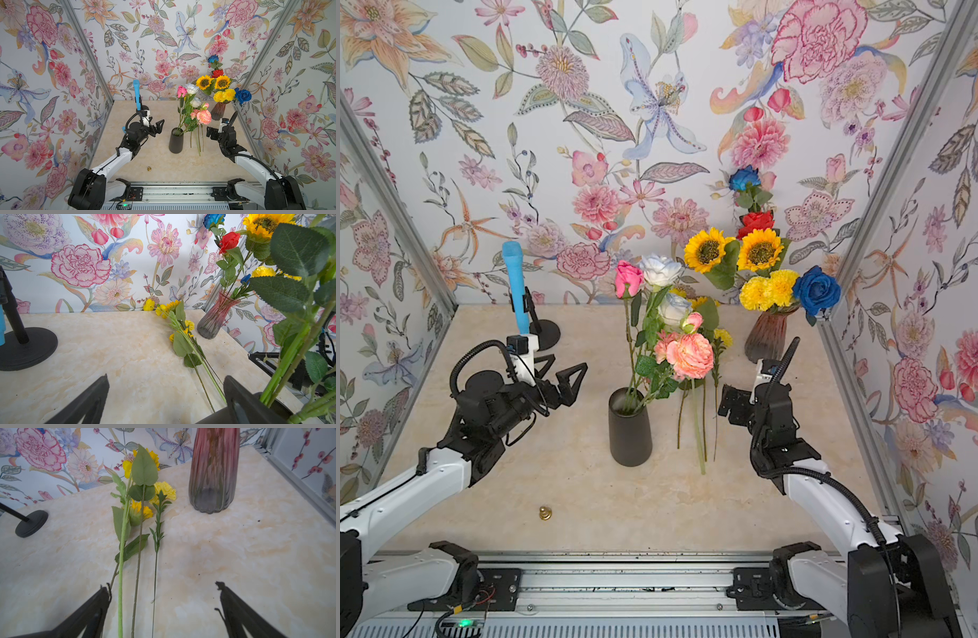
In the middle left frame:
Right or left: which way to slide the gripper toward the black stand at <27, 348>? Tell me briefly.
Hmm, left.
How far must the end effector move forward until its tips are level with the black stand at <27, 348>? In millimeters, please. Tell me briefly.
Something like 148 millimetres.
